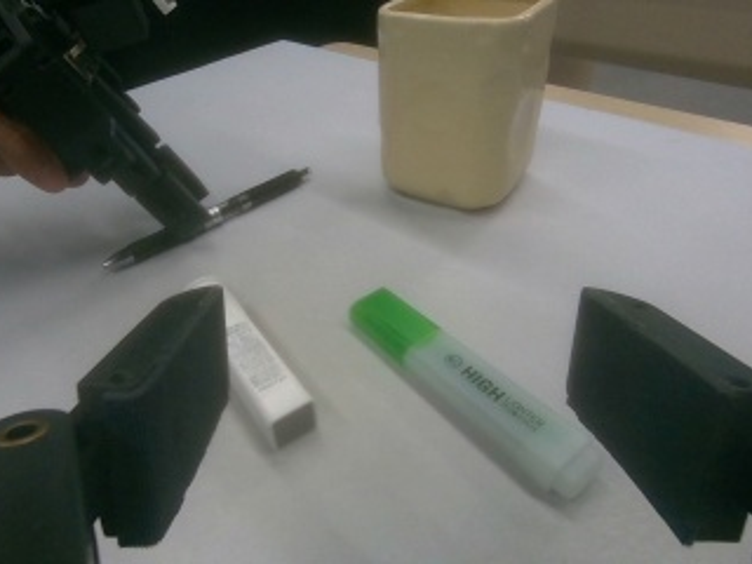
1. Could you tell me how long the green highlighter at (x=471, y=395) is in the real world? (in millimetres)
About 118 mm.
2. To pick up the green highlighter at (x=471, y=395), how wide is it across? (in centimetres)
About 2.7 cm.
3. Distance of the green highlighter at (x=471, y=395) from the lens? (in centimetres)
About 19.8 cm.
